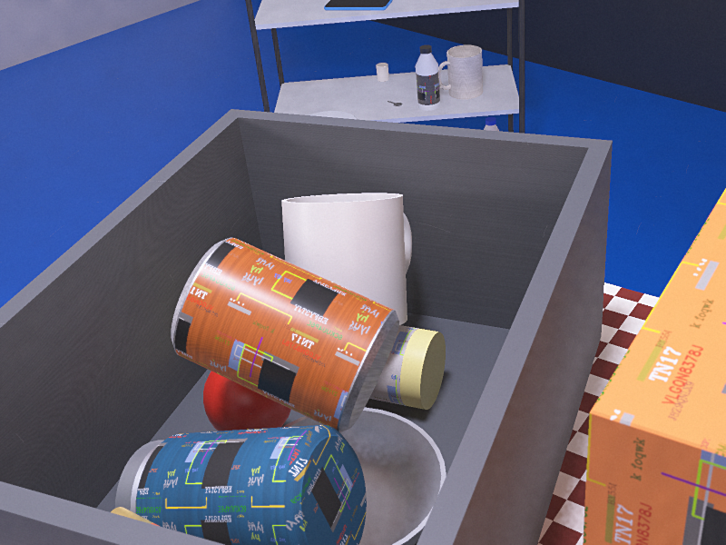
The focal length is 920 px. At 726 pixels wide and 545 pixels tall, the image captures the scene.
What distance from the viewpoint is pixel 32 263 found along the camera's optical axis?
2.515 m

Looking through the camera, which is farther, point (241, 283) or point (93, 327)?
point (93, 327)

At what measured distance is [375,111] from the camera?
7.957ft

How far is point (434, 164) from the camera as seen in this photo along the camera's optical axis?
68.0 cm

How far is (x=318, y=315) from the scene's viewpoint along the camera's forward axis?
487mm

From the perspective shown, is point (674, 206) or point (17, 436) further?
point (674, 206)

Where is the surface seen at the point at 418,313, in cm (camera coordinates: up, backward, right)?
(-3.4, -76.6, 4.6)

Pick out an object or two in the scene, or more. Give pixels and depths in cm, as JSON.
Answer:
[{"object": "mug", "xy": [352, 242], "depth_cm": 60.6}, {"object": "can", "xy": [283, 332], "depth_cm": 48.4}, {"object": "jar", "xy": [250, 486], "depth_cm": 46.1}]

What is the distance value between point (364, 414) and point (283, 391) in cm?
13.9

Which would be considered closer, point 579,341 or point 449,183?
point 579,341

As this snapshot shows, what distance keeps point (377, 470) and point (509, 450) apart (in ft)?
0.618

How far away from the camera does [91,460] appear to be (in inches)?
24.05

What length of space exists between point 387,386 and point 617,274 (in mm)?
1666

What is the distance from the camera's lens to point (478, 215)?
689 millimetres

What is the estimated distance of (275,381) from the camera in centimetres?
49.1

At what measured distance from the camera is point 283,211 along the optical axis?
0.632 metres

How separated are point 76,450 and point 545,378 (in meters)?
0.303

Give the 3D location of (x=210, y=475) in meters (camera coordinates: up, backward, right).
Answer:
(-0.105, -0.476, -0.079)
